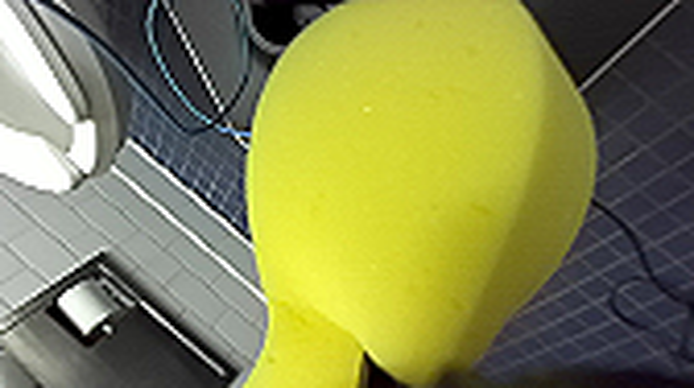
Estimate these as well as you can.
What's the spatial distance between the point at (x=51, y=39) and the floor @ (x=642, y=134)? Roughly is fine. 79cm
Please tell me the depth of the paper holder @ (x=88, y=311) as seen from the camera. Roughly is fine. 96cm
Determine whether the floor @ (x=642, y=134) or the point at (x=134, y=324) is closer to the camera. The floor @ (x=642, y=134)
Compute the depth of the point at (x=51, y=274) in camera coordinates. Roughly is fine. 100cm
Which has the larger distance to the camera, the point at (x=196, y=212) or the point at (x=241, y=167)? The point at (x=196, y=212)
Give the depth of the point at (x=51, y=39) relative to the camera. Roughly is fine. 42cm
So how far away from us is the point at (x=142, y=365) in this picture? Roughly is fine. 96cm
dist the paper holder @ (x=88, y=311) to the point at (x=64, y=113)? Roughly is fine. 71cm
